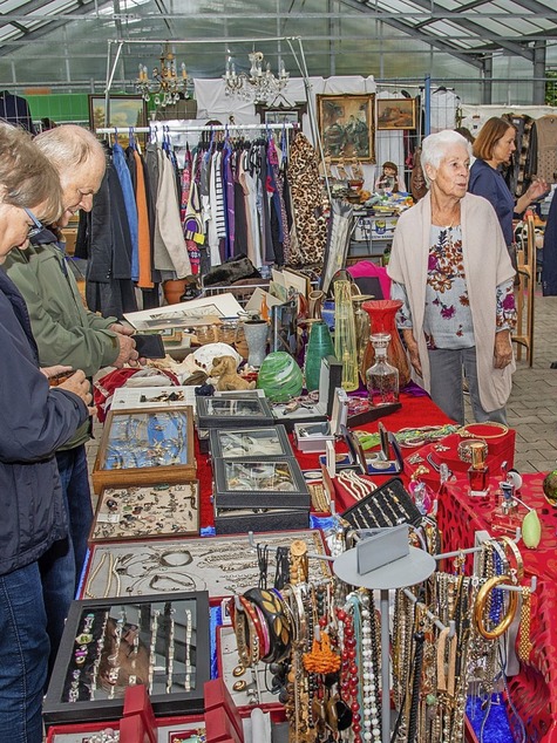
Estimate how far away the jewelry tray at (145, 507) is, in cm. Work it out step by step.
Edges: (94, 514), (200, 507)
True size: about 25.5 cm
Size in the image = sqrt((200 - 94)^2 + (514 - 507)^2) = 106 px
Focal length: about 880 px
Distance from the camera = focal length * true size / size in the image = 880 * 25.5 / 106 = 211.7 cm
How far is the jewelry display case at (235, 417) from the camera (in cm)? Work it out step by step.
Edges: (196, 420), (274, 420)
True size: about 23.7 cm
Size in the image = 274 - 196 = 78 px
Distance from the camera = focal length * true size / size in the image = 880 * 23.7 / 78 = 267.4 cm
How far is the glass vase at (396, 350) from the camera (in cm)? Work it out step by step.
Edges: (399, 303), (399, 384)
True size: about 28.4 cm
Size in the image = 384 - 303 = 81 px
Distance from the camera = focal length * true size / size in the image = 880 * 28.4 / 81 = 308.5 cm
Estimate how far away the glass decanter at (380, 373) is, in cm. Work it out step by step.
Edges: (378, 333), (385, 404)
True size: about 24.5 cm
Size in the image = sqrt((385 - 378)^2 + (404 - 333)^2) = 71 px
Distance from the camera = focal length * true size / size in the image = 880 * 24.5 / 71 = 303.7 cm
